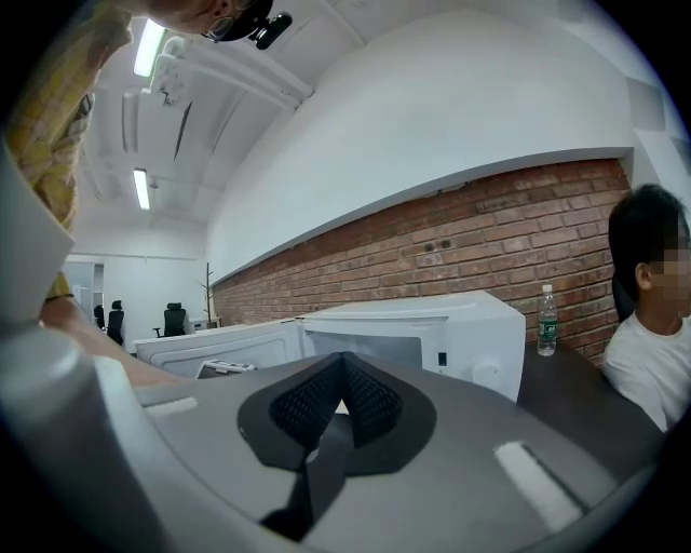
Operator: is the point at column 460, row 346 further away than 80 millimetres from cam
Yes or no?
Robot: Yes
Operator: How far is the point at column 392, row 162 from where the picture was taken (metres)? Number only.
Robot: 0.612
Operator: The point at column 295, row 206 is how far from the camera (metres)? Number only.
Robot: 0.998
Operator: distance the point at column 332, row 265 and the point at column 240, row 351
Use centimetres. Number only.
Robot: 73.8
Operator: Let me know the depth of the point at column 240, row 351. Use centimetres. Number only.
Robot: 28.1
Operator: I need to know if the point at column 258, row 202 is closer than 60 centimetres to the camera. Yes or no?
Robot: No
